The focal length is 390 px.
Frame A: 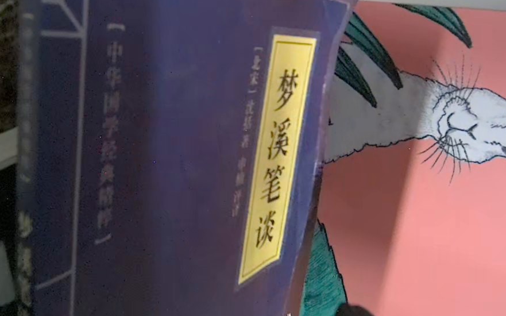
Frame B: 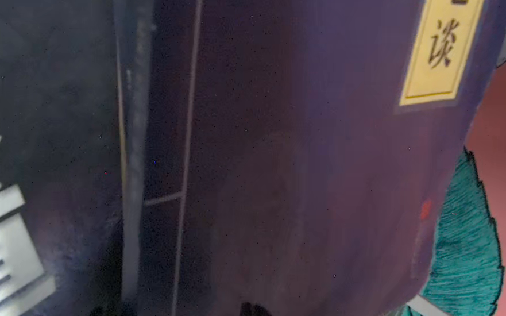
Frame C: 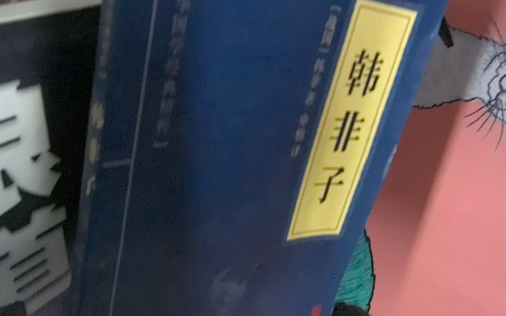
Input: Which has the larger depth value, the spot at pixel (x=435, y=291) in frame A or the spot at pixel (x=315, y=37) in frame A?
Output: spot at pixel (x=435, y=291) in frame A
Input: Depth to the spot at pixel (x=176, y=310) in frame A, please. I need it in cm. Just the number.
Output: 12.6
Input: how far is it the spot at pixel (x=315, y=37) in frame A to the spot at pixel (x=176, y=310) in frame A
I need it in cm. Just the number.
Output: 11.2
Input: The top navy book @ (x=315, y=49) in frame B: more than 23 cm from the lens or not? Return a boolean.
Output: False
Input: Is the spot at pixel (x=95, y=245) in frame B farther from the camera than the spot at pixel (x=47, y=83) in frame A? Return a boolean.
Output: True
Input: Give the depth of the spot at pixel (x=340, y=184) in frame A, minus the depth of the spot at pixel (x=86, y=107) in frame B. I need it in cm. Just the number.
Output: 37.1
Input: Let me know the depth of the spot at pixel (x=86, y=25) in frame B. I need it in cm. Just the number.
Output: 9.0
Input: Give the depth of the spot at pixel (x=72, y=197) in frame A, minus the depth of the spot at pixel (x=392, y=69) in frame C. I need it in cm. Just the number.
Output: -8.3
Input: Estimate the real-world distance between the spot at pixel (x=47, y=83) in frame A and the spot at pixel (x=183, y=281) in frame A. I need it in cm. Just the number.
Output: 7.9
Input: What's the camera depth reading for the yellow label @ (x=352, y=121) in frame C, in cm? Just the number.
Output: 16.2
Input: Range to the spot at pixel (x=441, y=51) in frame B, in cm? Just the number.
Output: 12.9
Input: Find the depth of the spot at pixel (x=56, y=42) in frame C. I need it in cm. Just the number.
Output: 11.4
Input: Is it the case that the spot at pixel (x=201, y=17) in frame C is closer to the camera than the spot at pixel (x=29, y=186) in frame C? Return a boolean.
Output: True
